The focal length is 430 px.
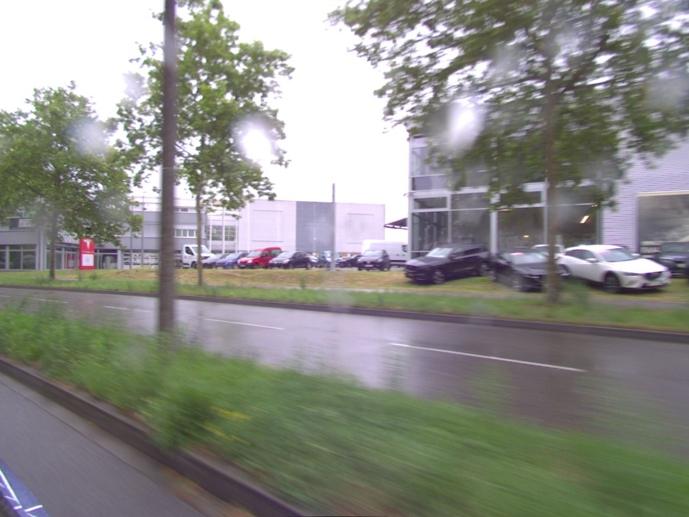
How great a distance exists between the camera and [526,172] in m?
13.8

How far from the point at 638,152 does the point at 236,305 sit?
13489 millimetres

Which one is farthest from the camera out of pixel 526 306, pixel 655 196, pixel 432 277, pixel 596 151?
pixel 655 196

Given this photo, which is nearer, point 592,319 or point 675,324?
point 675,324

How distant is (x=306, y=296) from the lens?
13940mm

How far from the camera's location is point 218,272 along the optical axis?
98.4 feet

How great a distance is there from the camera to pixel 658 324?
27.3 feet

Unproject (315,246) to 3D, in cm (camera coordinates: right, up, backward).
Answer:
(-439, 183, -6561)

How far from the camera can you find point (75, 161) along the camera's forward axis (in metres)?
25.2

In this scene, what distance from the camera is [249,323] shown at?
10.8 meters

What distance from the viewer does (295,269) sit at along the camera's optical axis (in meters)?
29.2

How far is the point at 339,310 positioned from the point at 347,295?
303cm

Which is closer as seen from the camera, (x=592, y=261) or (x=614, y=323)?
(x=614, y=323)

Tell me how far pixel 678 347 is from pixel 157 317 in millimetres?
11895

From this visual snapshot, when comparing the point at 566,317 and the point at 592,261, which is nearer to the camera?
the point at 566,317

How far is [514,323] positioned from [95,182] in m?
30.1

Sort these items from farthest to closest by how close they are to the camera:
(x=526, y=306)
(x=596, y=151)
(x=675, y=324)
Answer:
(x=596, y=151), (x=526, y=306), (x=675, y=324)

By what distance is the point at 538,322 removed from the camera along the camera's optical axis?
9.11 m

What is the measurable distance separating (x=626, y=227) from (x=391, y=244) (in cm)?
1920

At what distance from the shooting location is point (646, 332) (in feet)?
25.9

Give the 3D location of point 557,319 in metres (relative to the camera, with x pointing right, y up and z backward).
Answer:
(4.49, -1.26, -9.12)

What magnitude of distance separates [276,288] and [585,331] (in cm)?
1349

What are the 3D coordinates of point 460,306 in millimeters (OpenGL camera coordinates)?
(2973, -1193, -11063)
